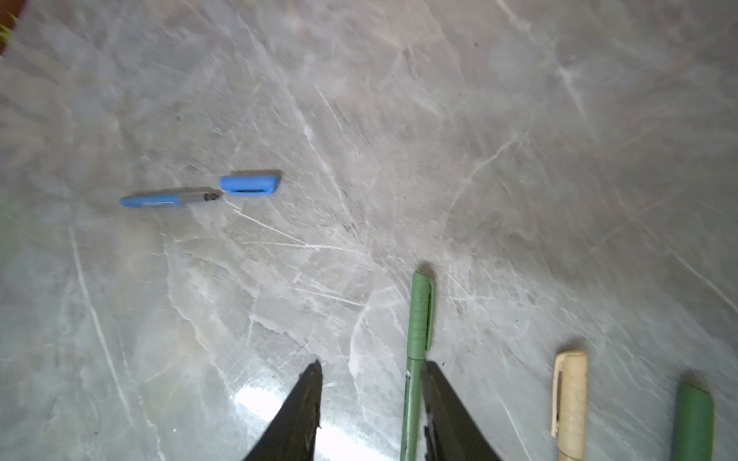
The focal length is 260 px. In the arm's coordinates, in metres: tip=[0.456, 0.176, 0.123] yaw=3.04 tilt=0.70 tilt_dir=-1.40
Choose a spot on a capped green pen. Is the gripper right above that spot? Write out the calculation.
Capped green pen: at (419, 312)
Going straight down, the gripper lands at: (400, 330)
Offset right in the picture: about 0.017 m
Offset up in the picture: about 0.014 m
Picture right, in the arm's axes = (cos(yaw), sin(yaw)) = (cos(3.04), sin(3.04)) = (-0.995, 0.101)
Picture up, in the arm's axes = (-sin(yaw), cos(yaw)) = (-0.101, -0.995)
Move = offset right * picture right + offset up * picture up = 0.017 * (-0.995, 0.101) + 0.014 * (-0.101, -0.995) = (-0.018, -0.012) m
New position = tip + move = (0.456, 0.176) + (-0.018, -0.012) = (0.438, 0.164) m
Distance to move = sqrt((-0.018)^2 + (-0.012)^2) = 0.022 m
Lined up (within 0.02 m)? 0.022 >= 0.02, so no
